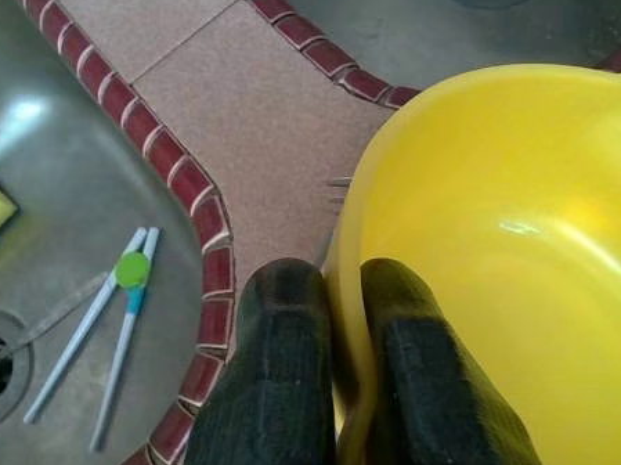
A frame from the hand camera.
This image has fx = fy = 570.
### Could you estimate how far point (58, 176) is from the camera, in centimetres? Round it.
42 cm.

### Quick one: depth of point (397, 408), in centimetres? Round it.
6 cm.

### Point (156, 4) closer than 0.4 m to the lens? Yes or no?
Yes.

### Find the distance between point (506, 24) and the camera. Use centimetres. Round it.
40 cm.

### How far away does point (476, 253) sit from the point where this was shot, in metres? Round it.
0.15 m.

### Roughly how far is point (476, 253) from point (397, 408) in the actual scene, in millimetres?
99 mm.

